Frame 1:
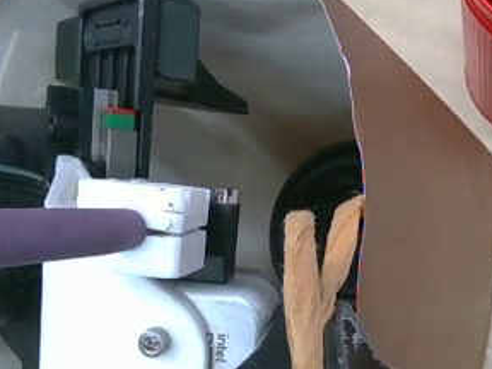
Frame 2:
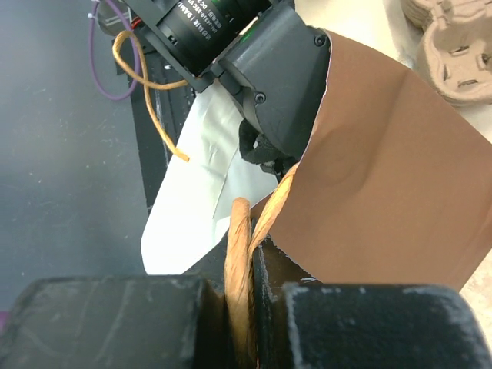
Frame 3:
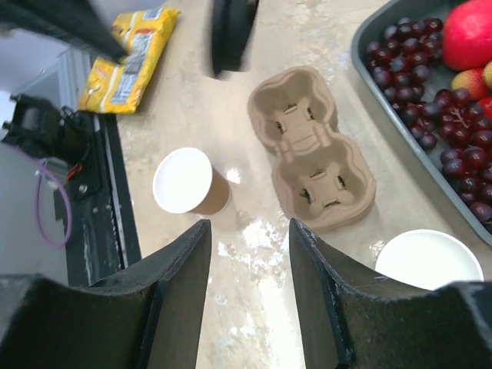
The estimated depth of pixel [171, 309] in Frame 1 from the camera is 0.125 metres.
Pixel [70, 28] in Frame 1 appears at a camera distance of 0.221 metres.
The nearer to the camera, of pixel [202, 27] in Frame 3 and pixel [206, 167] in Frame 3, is pixel [206, 167] in Frame 3.
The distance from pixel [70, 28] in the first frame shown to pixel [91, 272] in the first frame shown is 0.116 metres.
